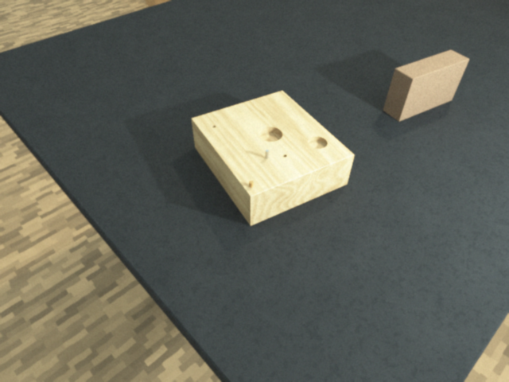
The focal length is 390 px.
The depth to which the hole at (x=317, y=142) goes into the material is 7 mm.
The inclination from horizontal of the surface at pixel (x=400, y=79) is 90°.
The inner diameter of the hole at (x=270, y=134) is 35 mm.
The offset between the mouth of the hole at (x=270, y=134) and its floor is 10 mm.
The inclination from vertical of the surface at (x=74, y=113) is 90°.
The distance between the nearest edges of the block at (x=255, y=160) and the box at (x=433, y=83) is 176 mm.
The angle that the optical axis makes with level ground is 46°.
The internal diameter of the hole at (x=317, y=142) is 28 mm.
